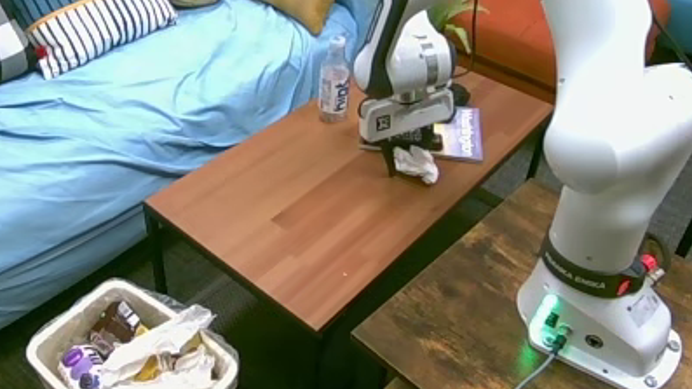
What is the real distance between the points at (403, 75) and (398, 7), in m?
0.14
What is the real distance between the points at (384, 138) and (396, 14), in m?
0.35
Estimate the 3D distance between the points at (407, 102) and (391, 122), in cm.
5.6
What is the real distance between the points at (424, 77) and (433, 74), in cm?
1.7
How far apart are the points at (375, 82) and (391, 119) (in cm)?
19.0
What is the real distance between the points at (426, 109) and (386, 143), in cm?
10.4
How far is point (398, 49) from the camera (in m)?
1.13
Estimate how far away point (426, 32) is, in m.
1.22
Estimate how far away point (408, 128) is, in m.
1.37
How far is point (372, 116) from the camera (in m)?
1.32
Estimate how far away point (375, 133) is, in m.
1.34
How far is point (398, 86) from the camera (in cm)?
118.0
